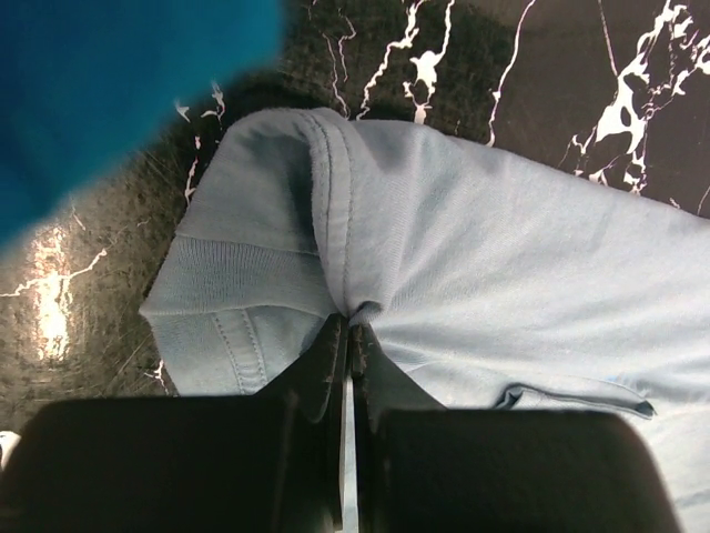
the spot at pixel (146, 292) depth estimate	13 centimeters
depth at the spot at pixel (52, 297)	12 centimeters
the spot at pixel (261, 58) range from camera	11 centimeters
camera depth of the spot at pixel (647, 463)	3 centimeters
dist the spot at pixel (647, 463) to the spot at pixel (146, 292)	13 centimeters
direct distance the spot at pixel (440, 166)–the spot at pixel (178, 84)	8 centimeters
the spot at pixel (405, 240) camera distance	14 centimeters
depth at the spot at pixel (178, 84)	11 centimeters
